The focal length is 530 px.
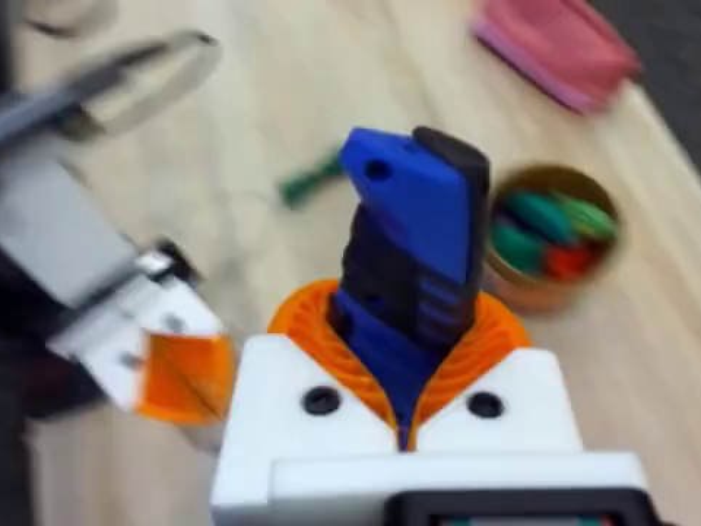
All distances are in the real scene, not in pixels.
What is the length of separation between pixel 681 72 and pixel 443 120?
1.772 metres

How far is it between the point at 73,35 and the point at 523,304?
66.8 centimetres

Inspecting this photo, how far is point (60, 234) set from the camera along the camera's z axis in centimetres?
35.0

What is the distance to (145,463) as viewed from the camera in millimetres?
512

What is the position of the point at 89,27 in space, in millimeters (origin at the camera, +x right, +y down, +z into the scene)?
(-344, -314, 731)

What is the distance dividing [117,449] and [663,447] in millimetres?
526

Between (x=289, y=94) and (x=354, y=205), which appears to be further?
(x=289, y=94)

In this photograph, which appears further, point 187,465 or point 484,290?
point 484,290

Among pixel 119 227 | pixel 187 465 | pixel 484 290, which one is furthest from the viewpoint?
pixel 119 227

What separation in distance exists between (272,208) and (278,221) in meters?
0.018

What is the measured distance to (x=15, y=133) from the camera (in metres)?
0.303

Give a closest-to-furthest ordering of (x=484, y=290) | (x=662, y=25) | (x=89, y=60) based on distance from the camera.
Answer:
1. (x=484, y=290)
2. (x=89, y=60)
3. (x=662, y=25)

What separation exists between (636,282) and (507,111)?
268 mm

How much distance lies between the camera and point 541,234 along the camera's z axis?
0.523 meters

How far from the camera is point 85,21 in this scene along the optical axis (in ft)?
2.410

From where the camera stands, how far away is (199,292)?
1.897ft

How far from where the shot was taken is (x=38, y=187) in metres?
0.330

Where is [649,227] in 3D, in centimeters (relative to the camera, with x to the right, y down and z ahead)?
(35.4, -4.2, 60.8)

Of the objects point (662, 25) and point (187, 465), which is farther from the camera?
point (662, 25)

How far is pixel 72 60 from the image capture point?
71.2 cm

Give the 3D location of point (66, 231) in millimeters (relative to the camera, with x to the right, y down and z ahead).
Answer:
(-178, -20, 351)

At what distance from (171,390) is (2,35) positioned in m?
0.681

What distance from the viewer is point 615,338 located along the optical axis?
1.816ft
